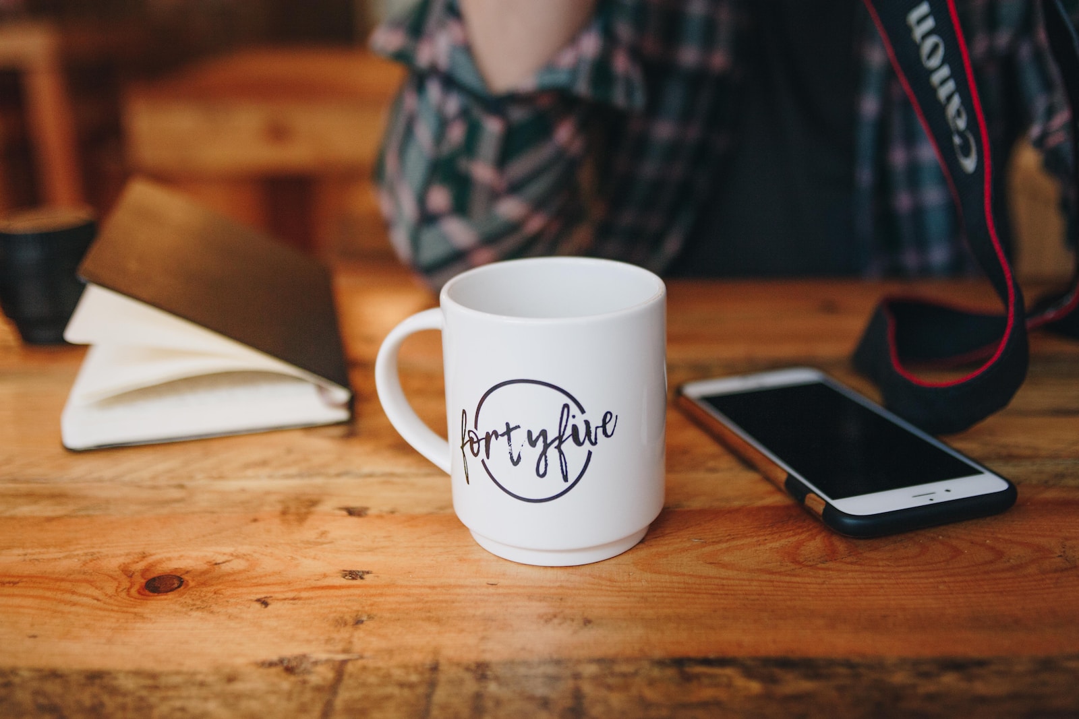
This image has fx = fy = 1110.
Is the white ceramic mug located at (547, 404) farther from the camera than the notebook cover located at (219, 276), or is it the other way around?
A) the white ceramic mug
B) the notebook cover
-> B
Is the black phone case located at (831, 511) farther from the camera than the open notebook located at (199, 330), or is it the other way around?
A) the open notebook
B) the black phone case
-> A
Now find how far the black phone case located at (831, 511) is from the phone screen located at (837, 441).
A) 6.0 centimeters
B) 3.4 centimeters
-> A
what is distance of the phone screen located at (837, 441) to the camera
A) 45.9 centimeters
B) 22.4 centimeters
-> A
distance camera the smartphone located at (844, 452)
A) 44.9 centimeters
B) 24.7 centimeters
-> A
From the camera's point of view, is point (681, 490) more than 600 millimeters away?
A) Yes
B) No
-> B
